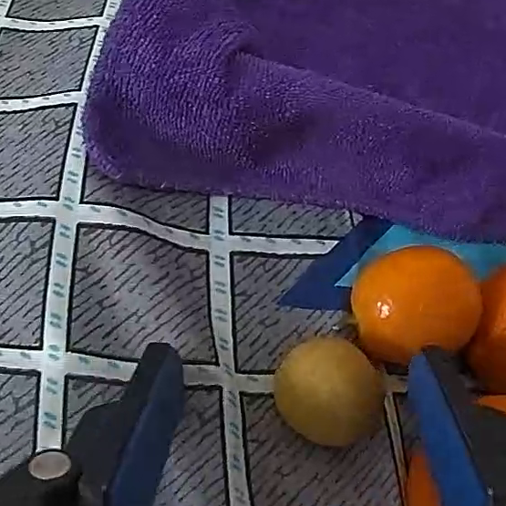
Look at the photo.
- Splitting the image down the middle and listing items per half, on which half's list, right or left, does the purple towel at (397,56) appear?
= right
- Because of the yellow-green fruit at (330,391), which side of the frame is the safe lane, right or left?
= left
